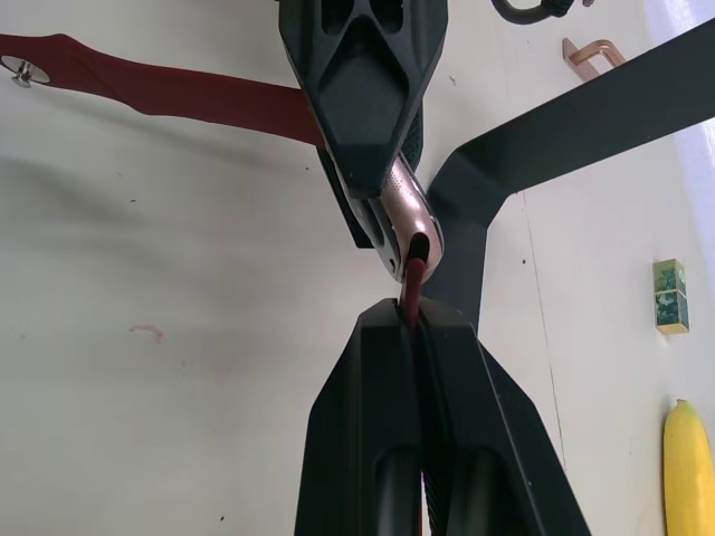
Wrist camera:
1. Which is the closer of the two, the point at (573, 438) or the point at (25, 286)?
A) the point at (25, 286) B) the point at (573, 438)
A
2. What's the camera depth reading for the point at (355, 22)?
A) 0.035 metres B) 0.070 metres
B
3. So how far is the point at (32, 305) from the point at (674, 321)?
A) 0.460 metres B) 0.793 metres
A
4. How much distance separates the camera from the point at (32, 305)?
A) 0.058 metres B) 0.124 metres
B
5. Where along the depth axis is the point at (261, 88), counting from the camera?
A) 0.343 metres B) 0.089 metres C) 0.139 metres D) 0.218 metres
B
